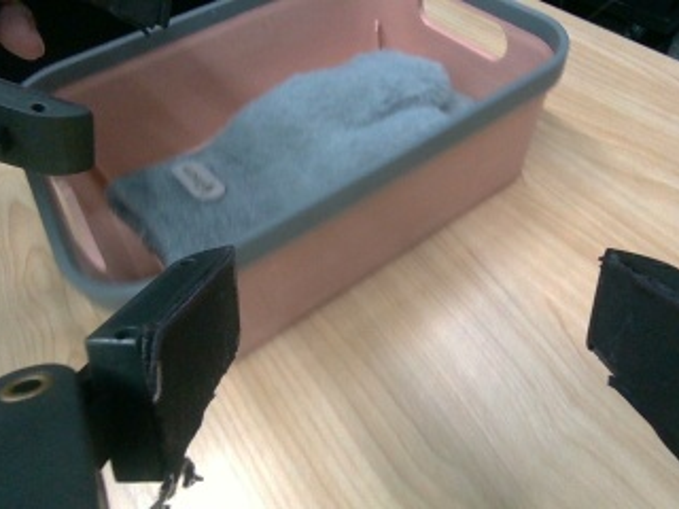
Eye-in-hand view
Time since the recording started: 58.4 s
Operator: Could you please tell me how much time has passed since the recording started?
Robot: 58.4 seconds
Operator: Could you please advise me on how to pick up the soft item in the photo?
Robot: Pinch a fold of the fabric gently and lift it straight up so it clears the sides of the basket.
Operator: Out of pixel (469, 230) and pixel (200, 454), which one is the farther away? Tell me briefly.
Robot: That would be pixel (469, 230).
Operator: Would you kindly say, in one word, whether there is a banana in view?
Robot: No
Operator: how far pixel (469, 230) from the towel seen at (312, 136)
Tell me briefly.
Robot: My estimate is 4.3 inches.
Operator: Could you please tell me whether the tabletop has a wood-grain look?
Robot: Yes, the tabletop has a light wood-grain look.
